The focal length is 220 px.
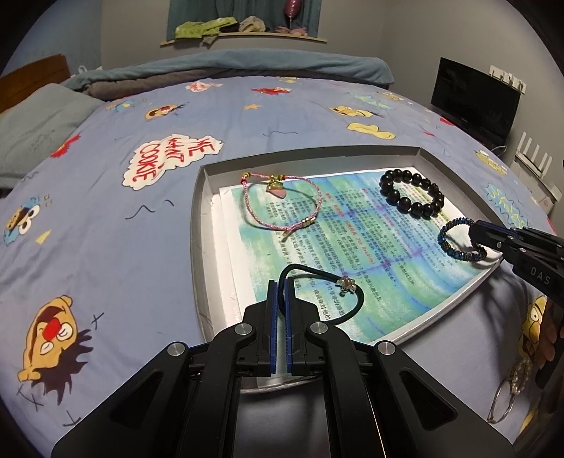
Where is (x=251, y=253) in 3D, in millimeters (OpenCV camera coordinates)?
(-23, 15, 163)

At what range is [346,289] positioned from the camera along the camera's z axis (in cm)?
14.1

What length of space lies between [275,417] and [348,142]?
354 millimetres

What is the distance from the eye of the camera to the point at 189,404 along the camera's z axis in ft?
0.150

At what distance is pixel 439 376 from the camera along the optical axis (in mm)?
93

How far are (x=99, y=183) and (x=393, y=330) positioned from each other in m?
0.374

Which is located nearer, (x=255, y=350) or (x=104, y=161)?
(x=255, y=350)

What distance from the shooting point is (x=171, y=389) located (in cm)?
4.2

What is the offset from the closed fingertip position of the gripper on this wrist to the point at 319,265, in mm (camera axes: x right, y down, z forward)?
(28, -11, 26)

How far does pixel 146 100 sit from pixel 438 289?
888 mm

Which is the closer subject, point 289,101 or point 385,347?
point 385,347

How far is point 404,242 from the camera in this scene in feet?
0.573

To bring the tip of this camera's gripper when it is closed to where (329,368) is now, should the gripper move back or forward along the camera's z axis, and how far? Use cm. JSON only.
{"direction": "back", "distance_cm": 7.6}

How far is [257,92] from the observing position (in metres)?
0.569

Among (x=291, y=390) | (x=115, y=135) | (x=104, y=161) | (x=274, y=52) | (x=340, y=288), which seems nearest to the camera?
(x=291, y=390)

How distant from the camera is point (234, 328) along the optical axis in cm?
7.4

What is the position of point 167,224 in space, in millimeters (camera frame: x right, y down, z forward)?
(-105, -8, 181)

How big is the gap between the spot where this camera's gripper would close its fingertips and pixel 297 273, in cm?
2.4

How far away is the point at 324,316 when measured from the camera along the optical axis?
0.129 m

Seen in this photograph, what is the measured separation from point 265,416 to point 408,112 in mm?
846

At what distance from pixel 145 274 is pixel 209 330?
8.7cm

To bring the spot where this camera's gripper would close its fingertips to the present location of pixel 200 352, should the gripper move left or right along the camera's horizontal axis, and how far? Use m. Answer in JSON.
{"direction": "left", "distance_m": 0.029}

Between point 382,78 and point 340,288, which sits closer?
point 340,288

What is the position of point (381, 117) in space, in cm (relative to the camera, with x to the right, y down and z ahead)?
(26.0, -30.1, 46.6)

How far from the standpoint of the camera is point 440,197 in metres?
0.207

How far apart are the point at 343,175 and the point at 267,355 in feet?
0.720

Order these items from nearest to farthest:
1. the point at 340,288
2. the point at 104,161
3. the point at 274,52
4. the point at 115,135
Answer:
the point at 340,288, the point at 104,161, the point at 115,135, the point at 274,52
